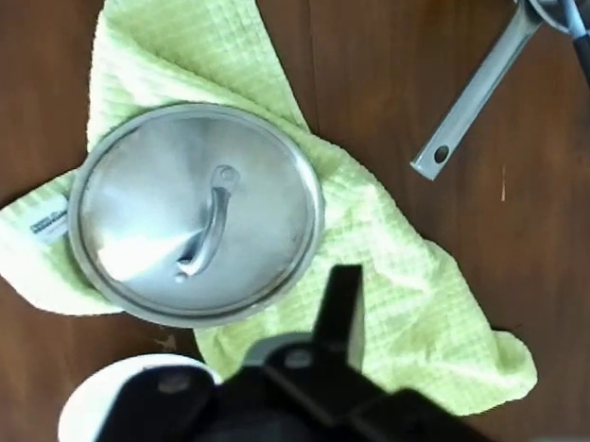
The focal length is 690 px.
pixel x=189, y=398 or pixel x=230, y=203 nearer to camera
pixel x=189, y=398
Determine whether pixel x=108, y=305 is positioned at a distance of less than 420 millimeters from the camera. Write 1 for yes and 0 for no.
0
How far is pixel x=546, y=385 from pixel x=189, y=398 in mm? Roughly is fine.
740 millimeters
